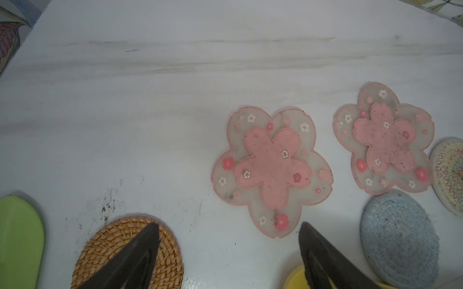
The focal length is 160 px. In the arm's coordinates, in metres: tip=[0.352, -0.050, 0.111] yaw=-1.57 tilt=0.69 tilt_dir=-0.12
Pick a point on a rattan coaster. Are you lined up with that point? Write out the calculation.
Rattan coaster: at (108, 241)
Where the gripper would land if lowered straight down: (218, 206)
Offset right in the image ≈ -0.116 m
Offset up in the image ≈ -0.030 m
Image right, in the arm's axes = (cos(yaw), sin(yaw)) = (cos(-1.57), sin(-1.57)) = (0.001, -1.000)
Image up, in the arm's axes = (-sin(yaw), cos(yaw)) = (1.000, 0.001)
Move = offset right × image right + offset up × image up = -0.116 × (0.001, -1.000) + (-0.030) × (1.000, 0.001) = (-0.030, 0.116) m
Target = tip + move = (0.352, -0.050) + (-0.030, 0.116) = (0.322, 0.066) m
Distance to move = √((-0.030)² + 0.116²) = 0.120 m
Lined up (within 0.02 m)? 0.120 ≥ 0.02, so no
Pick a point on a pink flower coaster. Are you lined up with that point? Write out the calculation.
Pink flower coaster: at (383, 129)
Where the gripper would land if lowered straight down: (218, 206)
Offset right in the image ≈ 0.238 m
Offset up in the image ≈ 0.094 m
Image right, in the arm's axes = (cos(yaw), sin(yaw)) = (cos(-1.57), sin(-1.57)) = (0.001, -1.000)
Image up, in the arm's axes = (-sin(yaw), cos(yaw)) = (1.000, 0.001)
Move = offset right × image right + offset up × image up = 0.238 × (0.001, -1.000) + 0.094 × (1.000, 0.001) = (0.094, -0.238) m
Target = tip + move = (0.352, -0.050) + (0.094, -0.238) = (0.446, -0.288) m
Distance to move = √(0.094² + (-0.238)²) = 0.256 m
Lined up (within 0.02 m)? 0.256 ≥ 0.02, so no
